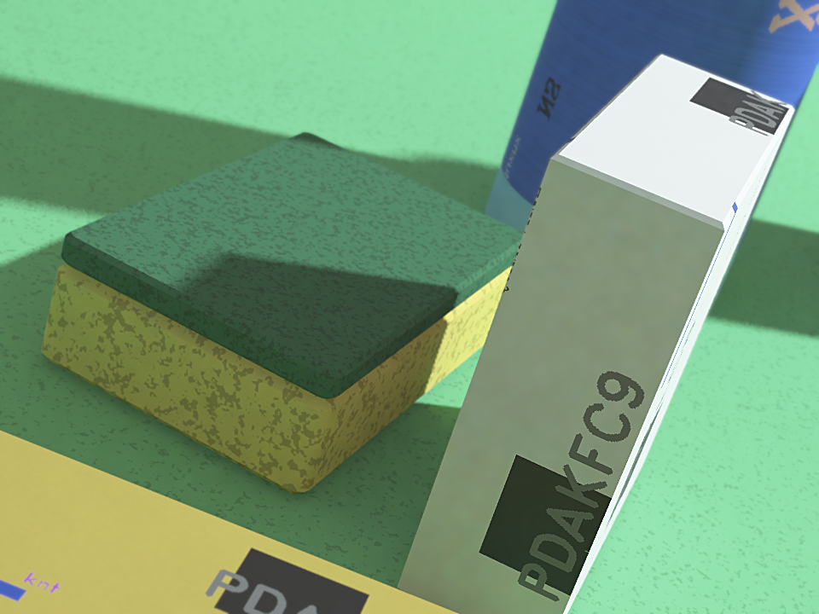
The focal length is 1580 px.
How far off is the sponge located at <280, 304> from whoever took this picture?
28.5 centimeters
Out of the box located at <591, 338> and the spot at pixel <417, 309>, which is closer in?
the box located at <591, 338>
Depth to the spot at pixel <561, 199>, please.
23.2 centimeters
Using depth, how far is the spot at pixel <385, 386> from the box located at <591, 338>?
6.7 centimeters
